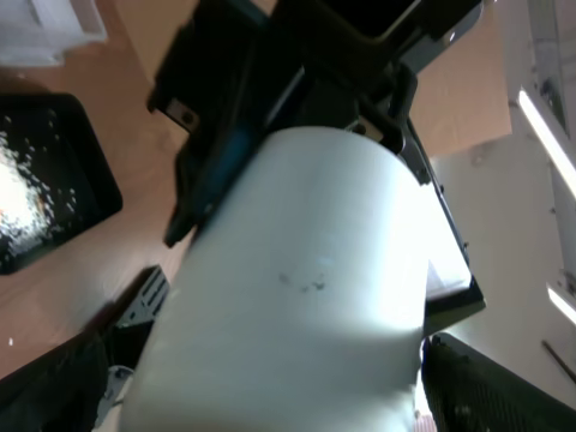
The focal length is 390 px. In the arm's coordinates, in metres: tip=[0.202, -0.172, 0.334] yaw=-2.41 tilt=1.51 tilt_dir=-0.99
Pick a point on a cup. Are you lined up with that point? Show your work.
Cup: pixel (293, 264)
Spot straight below the gripper: left of the image
Gap right in the image ≈ -0.021 m (measured parallel to the ground, though from here the point appears right of the landing spot)
Gap up in the image ≈ 0.003 m
Image right, in the arm's axes = (cos(yaw), sin(yaw)) = (cos(-2.41), sin(-2.41)) = (-0.744, -0.668)
Image up, in the arm's axes = (-sin(yaw), cos(yaw)) = (0.668, -0.744)
Move = gap right × image right + gap up × image up = -0.021 × (-0.744, -0.668) + 0.003 × (0.668, -0.744) = (0.018, 0.012) m
Target = tip + move = (0.202, -0.172) + (0.018, 0.012) = (0.220, -0.160) m
Length of the move = √(0.018² + 0.012²) = 0.022 m
Lined up (within 0.02 m)? 0.022 ≥ 0.02, so no
